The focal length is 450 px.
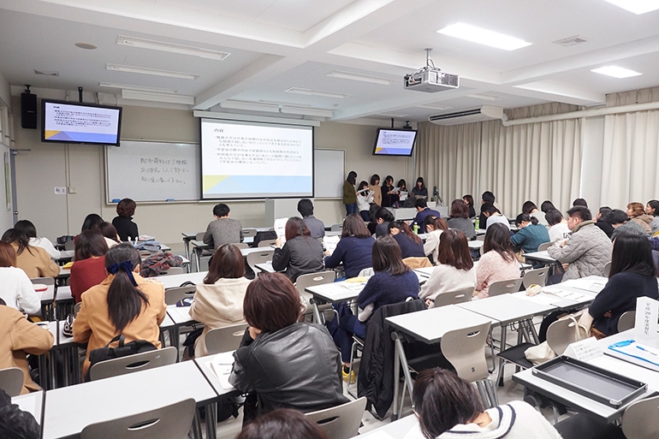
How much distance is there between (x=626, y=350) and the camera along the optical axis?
2.09 m

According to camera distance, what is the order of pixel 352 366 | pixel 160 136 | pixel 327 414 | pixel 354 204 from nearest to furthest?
1. pixel 327 414
2. pixel 352 366
3. pixel 160 136
4. pixel 354 204

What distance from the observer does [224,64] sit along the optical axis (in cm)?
571

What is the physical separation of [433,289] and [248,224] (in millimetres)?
6594

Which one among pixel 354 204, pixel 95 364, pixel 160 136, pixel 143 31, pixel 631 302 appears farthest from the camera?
pixel 354 204

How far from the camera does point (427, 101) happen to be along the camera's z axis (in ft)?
26.4

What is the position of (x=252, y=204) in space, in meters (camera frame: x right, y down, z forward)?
(-1.62, -0.31, 9.44)

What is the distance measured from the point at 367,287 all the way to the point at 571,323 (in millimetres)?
1181

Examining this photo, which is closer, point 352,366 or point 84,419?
point 84,419

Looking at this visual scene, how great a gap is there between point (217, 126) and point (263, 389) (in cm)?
763

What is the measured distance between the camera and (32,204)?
753 cm

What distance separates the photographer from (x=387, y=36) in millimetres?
4660

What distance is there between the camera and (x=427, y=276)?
3984mm

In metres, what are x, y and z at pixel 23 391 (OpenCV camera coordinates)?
(-1.44, 0.81, 2.10)

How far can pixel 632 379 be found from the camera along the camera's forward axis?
172 cm

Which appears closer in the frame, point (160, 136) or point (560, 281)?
point (560, 281)

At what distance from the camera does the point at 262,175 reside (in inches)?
360

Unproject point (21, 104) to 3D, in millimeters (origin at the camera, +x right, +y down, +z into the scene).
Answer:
(-4765, -1776, 6930)

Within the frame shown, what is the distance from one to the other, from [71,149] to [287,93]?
3.87 meters

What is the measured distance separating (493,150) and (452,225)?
13.3ft

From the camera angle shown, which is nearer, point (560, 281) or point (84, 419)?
point (84, 419)

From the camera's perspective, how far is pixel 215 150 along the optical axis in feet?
28.4

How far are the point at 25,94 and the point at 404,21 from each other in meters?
6.02
